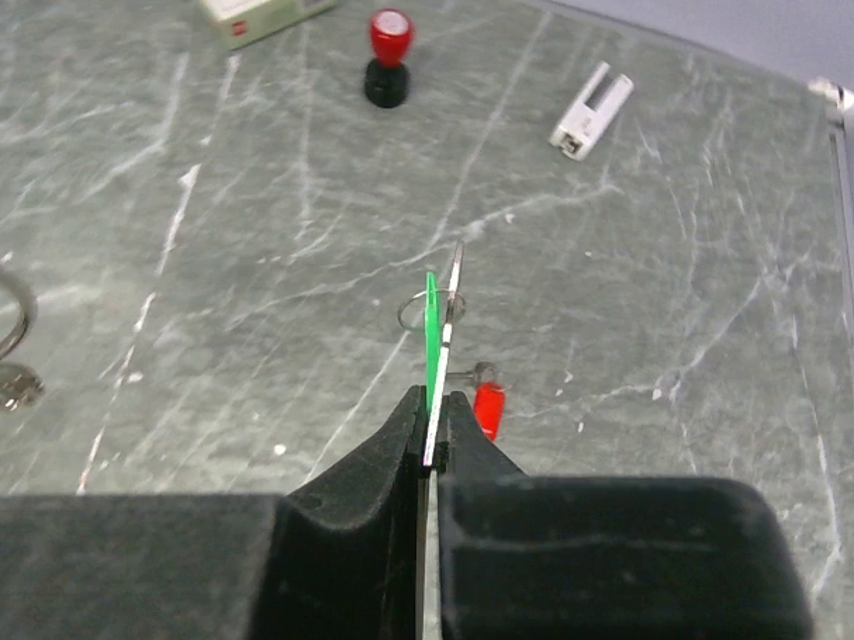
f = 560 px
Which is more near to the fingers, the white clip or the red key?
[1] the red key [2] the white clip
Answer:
[1]
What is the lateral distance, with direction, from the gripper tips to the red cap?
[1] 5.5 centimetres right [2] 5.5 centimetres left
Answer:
[2]
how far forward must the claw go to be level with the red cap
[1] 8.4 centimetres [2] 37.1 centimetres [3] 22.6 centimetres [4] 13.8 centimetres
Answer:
[2]
